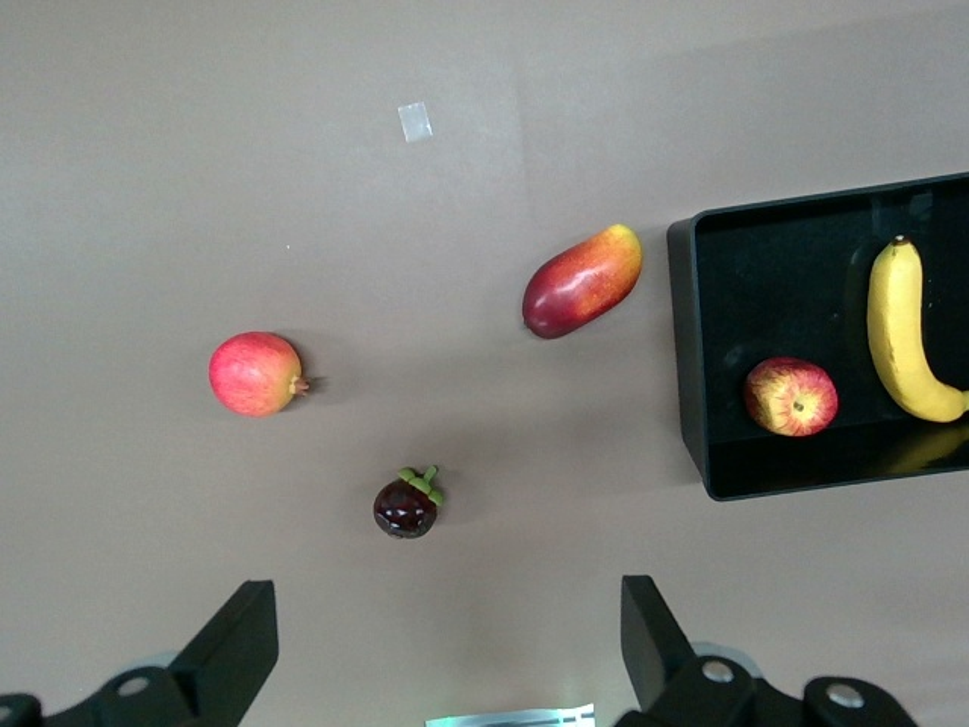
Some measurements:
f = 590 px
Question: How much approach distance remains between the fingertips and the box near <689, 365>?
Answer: 343 millimetres

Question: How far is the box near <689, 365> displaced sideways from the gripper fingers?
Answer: 181 millimetres to the right

